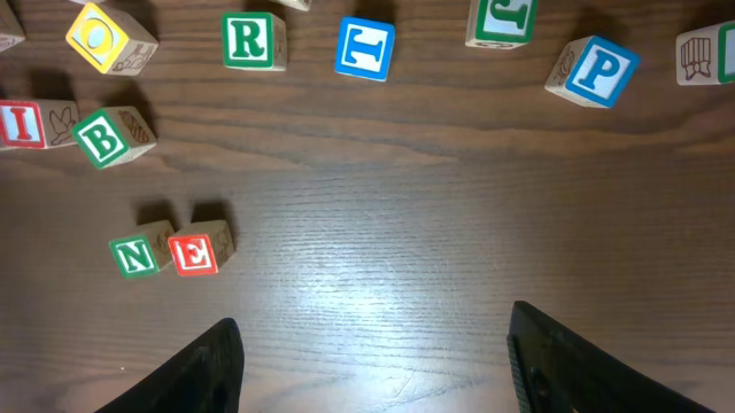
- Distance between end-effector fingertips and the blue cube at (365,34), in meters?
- 0.171 m
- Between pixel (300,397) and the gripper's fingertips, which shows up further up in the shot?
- the gripper's fingertips
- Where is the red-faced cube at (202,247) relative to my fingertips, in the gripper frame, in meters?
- 0.111 m to the left / 0.060 m down / 0.145 m forward
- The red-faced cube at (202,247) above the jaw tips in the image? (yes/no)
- yes
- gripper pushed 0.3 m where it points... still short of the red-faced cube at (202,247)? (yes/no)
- no
